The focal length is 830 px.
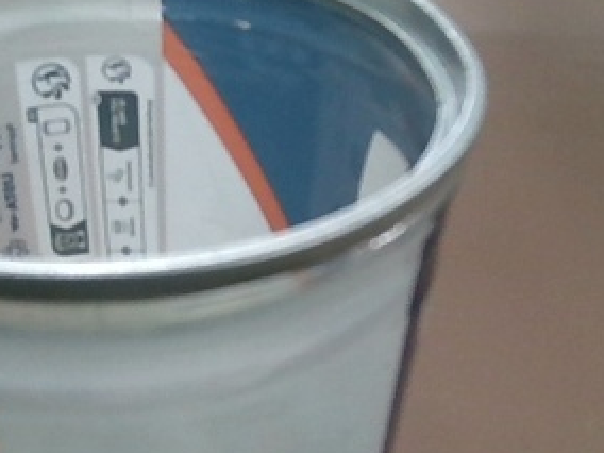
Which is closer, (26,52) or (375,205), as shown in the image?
(375,205)

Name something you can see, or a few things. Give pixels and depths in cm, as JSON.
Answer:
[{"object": "can", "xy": [122, 375], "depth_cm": 7.6}]

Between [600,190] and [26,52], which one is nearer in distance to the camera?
[26,52]

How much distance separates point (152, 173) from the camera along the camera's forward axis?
14.7cm

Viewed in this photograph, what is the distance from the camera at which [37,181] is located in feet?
0.464

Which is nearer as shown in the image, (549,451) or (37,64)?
(37,64)

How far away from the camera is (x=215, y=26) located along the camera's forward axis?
135mm

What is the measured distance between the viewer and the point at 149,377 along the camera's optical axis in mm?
77

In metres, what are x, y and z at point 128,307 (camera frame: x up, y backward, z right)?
(-0.007, -0.073, -0.016)

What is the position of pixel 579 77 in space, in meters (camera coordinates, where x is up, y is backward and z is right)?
(0.088, -0.519, 0.163)

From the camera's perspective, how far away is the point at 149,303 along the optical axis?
2.90 inches

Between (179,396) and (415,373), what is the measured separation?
0.843 ft

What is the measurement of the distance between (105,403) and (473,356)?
0.903 ft

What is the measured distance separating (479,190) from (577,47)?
0.179 metres

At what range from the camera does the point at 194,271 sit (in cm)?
7.4

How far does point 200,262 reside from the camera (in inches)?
2.94

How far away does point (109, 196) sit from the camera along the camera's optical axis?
14.7cm

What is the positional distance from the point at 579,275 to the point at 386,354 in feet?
0.991
